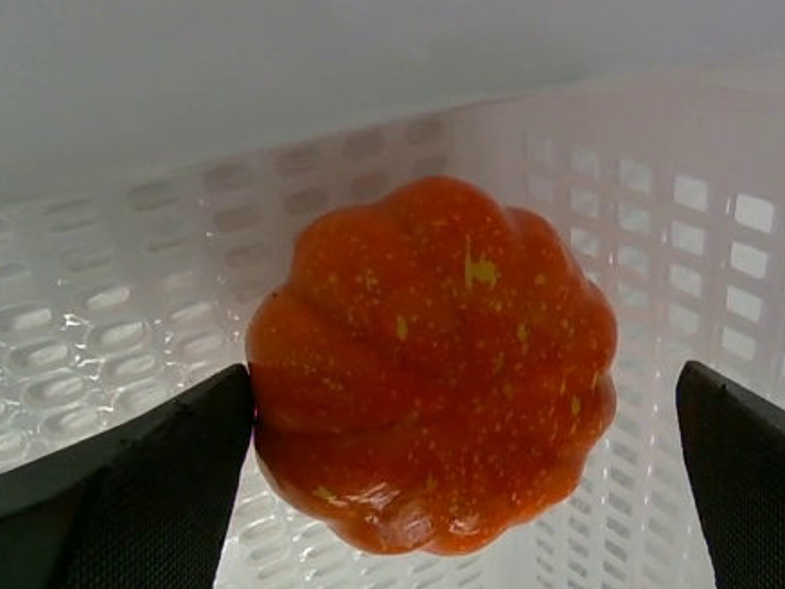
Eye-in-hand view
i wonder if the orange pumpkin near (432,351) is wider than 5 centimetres Yes
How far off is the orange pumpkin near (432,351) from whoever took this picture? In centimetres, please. 12.7
